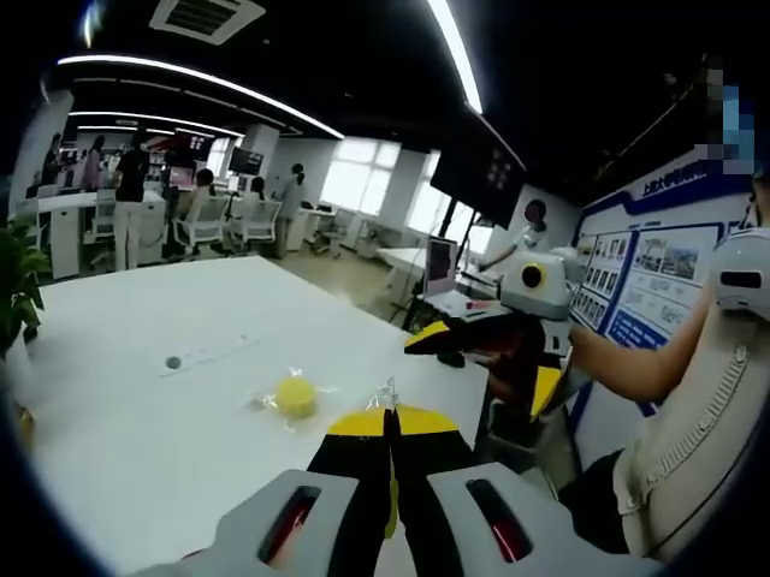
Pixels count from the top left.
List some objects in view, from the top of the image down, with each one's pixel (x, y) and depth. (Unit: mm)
black large monitor: [200, 147], 2147 mm
black large monitor: [243, 161], 2831 mm
black large monitor: [475, 167], 838 mm
white office chair: [206, 221], 2158 mm
white office chair: [256, 221], 2812 mm
white desk: [303, 227], 4233 mm
white office chair: [331, 232], 4855 mm
computer monitor: [442, 254], 1068 mm
yellow wrapped candy: [295, 396], 422 mm

